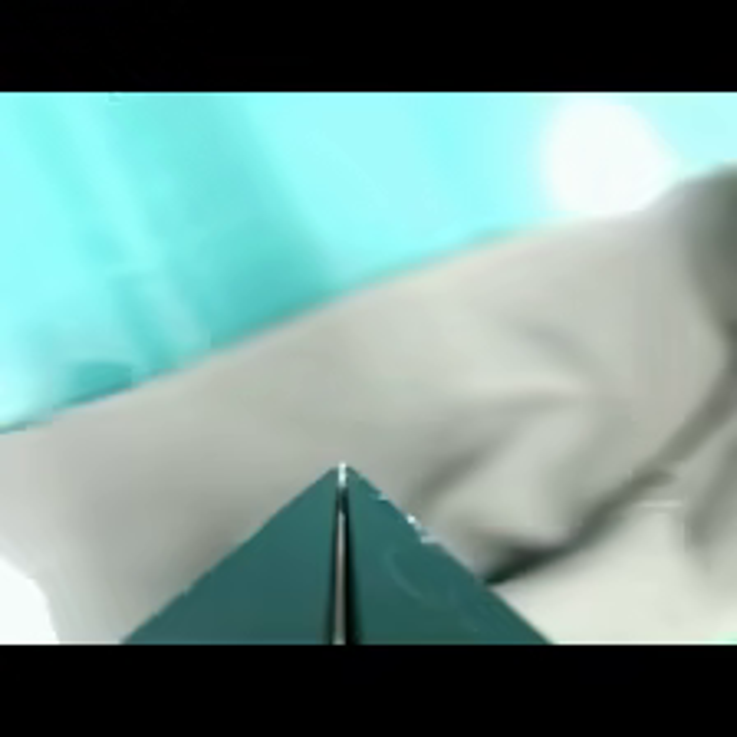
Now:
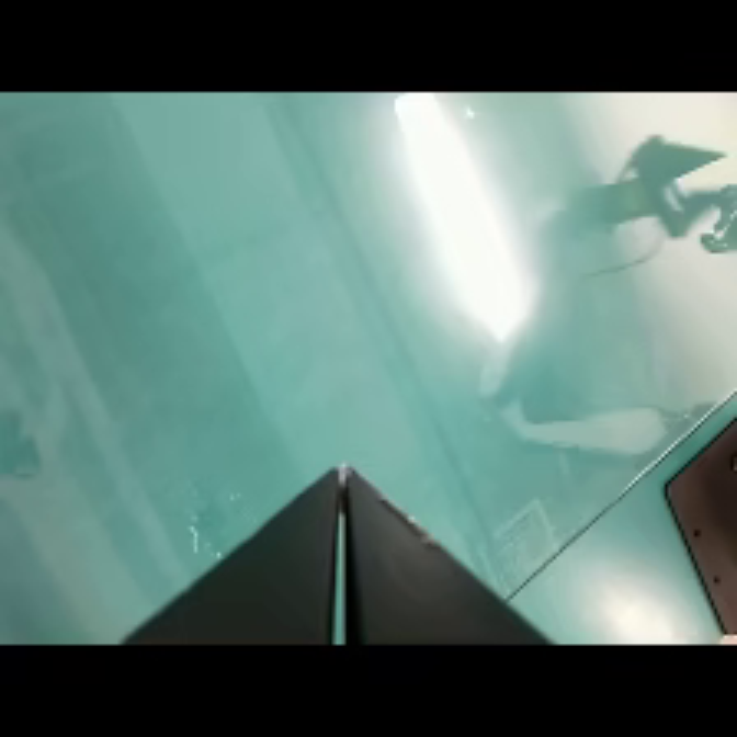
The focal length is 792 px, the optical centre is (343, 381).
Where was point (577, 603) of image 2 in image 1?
out of view
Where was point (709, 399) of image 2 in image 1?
out of view
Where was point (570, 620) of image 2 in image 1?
out of view
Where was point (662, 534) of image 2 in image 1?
out of view
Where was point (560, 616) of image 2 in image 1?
out of view
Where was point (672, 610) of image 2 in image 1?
out of view
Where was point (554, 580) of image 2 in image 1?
out of view
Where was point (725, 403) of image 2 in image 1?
out of view
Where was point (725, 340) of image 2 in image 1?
out of view
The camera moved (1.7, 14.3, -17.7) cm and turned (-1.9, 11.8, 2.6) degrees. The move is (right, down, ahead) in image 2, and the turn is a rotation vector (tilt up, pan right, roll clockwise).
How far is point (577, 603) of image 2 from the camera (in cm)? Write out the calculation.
Same point in image 1: out of view, so can't triangulate
Estimated depth ≈ 61.3 cm
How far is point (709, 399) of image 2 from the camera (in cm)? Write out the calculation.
Same point in image 1: out of view, so can't triangulate
Estimated depth ≈ 71.0 cm
